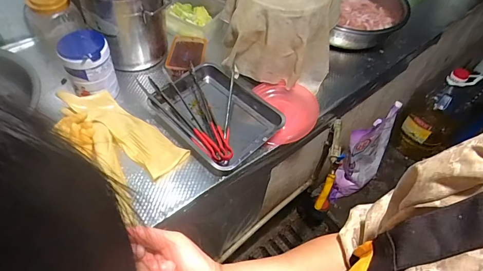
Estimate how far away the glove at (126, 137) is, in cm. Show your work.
Endpoints: (60, 90), (162, 177)
True size ≈ 36.3 cm
Apparent size = sqrt((162 - 60)^2 + (177 - 90)^2) = 134 px
Focal length ≈ 330 px
Distance from the camera = focal length * true size / apparent size = 330 * 36.3 / 134 = 89.4 cm
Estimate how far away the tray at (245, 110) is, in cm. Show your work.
Endpoints: (166, 83), (249, 156)
True size ≈ 31.9 cm
Apparent size = sqrt((249 - 166)^2 + (156 - 83)^2) = 111 px
Distance from the camera = focal length * true size / apparent size = 330 * 31.9 / 111 = 94.8 cm
